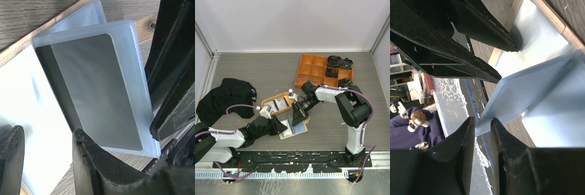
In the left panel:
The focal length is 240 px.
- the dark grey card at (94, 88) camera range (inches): 6.0
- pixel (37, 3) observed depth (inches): 6.2
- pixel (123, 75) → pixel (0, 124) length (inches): 3.0
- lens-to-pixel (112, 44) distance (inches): 5.1
